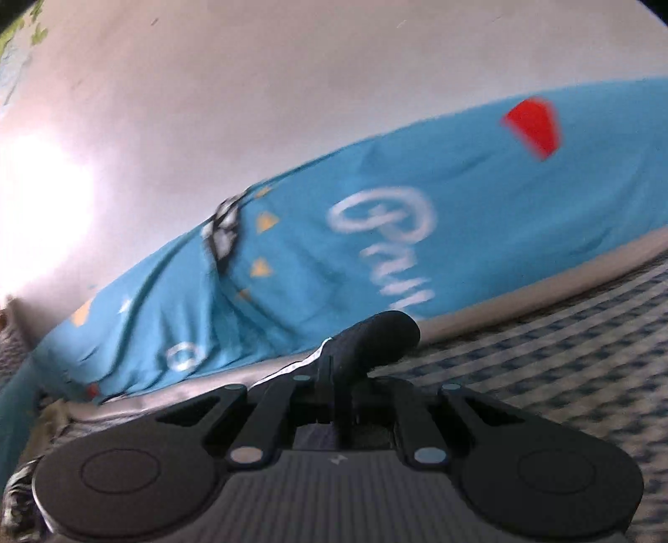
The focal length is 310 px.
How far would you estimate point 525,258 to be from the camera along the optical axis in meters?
0.239

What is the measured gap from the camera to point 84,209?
0.399 m

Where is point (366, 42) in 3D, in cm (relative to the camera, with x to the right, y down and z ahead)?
(3.5, -25.5, 27.5)

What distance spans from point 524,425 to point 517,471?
0.69 inches

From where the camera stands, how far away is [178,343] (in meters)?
0.350

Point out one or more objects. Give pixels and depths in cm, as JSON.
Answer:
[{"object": "pale wall", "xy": [250, 104], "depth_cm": 31.9}]

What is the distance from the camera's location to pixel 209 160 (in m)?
0.352

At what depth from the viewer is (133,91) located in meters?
0.310

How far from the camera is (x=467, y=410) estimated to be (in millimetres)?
70

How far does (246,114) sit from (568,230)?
1.183 ft

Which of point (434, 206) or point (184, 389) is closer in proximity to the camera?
point (434, 206)

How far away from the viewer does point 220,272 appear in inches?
12.16

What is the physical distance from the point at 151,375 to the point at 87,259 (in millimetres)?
266

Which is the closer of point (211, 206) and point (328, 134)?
point (328, 134)

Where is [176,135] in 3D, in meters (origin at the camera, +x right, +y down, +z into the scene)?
(-0.203, -0.178, 0.340)

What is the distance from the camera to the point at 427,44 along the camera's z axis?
267 millimetres

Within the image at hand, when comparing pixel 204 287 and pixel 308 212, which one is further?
pixel 204 287

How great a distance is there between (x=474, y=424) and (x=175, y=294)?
1.155 ft
